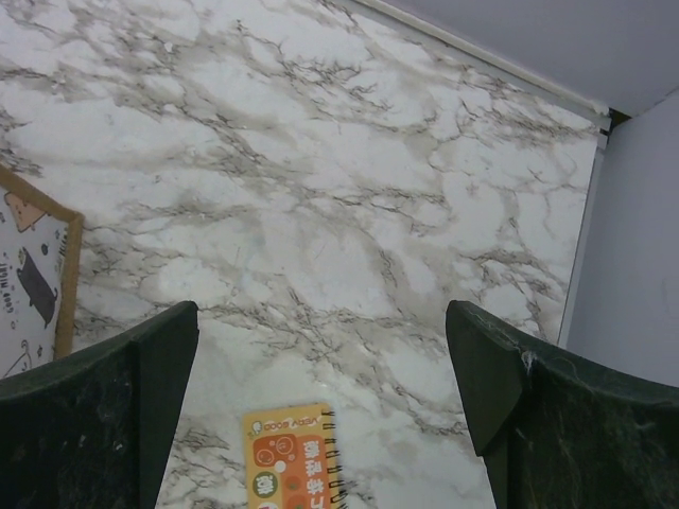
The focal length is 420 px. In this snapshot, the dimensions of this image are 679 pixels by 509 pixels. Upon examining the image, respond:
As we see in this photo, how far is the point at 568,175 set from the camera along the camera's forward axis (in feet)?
1.66

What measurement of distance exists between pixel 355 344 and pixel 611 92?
460 millimetres

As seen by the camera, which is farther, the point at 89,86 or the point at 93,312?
the point at 89,86

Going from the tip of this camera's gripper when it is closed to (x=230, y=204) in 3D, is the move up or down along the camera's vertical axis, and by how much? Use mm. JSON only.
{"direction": "up", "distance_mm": 71}

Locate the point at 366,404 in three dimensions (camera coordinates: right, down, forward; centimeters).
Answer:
(2.4, 14.3, 40.4)

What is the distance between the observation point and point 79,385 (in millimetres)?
78

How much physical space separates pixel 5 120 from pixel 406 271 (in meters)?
0.42

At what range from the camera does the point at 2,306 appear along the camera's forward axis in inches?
10.46

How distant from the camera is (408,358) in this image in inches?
16.57

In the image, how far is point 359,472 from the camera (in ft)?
1.28

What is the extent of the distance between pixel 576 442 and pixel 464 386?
6.0cm

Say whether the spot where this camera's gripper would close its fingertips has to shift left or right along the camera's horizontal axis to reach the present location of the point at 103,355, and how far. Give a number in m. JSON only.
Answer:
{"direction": "left", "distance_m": 0.046}

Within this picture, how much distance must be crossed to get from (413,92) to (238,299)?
31.1 centimetres

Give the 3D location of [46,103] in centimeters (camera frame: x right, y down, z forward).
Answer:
(-29.0, -15.1, 40.6)

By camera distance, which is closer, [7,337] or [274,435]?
[7,337]

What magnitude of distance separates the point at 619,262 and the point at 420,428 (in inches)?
11.85

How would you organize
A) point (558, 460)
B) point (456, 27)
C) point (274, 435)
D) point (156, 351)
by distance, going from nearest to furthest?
1. point (558, 460)
2. point (156, 351)
3. point (274, 435)
4. point (456, 27)

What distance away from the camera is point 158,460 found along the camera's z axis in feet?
0.37

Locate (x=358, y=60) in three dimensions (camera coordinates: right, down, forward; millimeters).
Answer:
(19, -228, 485)

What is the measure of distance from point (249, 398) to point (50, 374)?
1.057ft

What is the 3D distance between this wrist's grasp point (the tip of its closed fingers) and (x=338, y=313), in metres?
0.27

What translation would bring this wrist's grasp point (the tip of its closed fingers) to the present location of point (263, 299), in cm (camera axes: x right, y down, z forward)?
(-6.9, 2.4, 25.7)

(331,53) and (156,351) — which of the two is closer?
(156,351)

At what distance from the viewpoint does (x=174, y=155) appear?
16.52 inches

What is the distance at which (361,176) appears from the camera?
0.45m

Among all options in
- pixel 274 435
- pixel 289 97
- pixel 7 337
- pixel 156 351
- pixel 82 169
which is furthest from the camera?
pixel 289 97

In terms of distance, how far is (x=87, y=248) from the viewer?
385 mm
